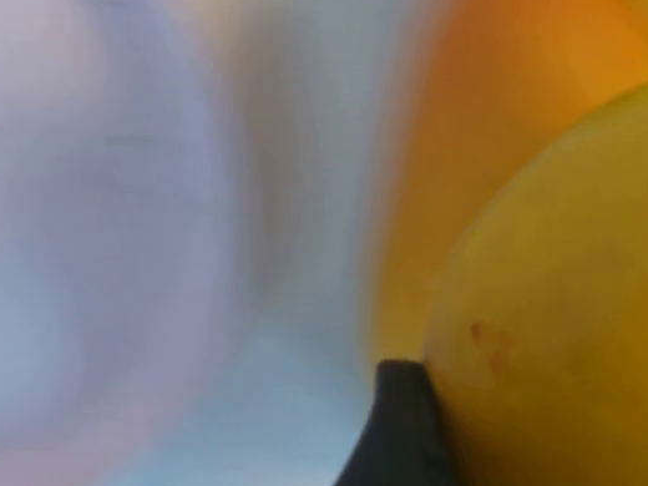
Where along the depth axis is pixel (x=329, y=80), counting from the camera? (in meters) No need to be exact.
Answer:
Depth: 0.17 meters.
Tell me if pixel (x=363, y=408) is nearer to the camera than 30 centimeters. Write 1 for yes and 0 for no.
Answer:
1
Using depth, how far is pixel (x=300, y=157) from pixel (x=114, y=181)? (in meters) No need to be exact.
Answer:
I'd say 0.04 meters.
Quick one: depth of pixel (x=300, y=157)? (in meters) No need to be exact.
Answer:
Estimated at 0.18 meters.
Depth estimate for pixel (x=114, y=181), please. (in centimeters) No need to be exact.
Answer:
The camera is 17 centimeters from pixel (x=114, y=181).
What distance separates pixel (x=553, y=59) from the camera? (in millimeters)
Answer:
Around 174 millimeters.
